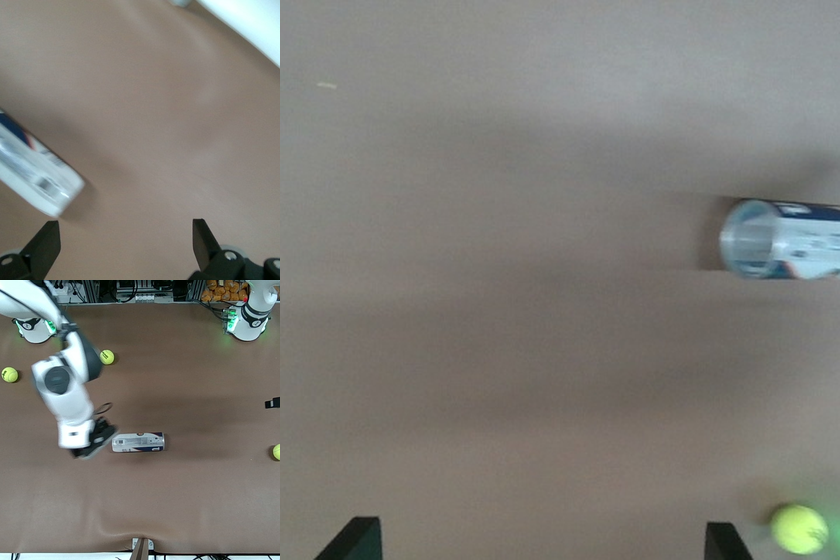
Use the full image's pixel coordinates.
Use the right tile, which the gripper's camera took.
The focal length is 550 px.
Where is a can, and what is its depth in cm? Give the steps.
Location: (823, 241)
Edge pixels: (811, 279), (817, 205)
Span in pixels = √((817 − 811)² + (279 − 205)²) = 74 px
True span ≈ 7.2 cm
Distance from the camera = focal length × true span / span in pixels = 550 × 7.2 / 74 = 53.5 cm
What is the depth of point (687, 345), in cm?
60.1
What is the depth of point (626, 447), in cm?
62.9
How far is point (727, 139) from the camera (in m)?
0.512
